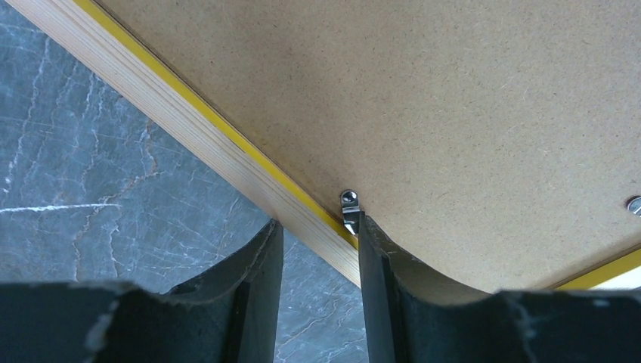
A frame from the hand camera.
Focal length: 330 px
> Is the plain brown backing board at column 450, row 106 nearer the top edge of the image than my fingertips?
Yes
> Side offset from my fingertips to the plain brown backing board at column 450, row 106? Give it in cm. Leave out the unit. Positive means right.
5
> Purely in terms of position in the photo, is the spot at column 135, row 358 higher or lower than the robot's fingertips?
Lower
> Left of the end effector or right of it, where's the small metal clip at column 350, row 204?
right
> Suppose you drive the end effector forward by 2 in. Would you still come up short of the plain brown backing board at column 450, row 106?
No
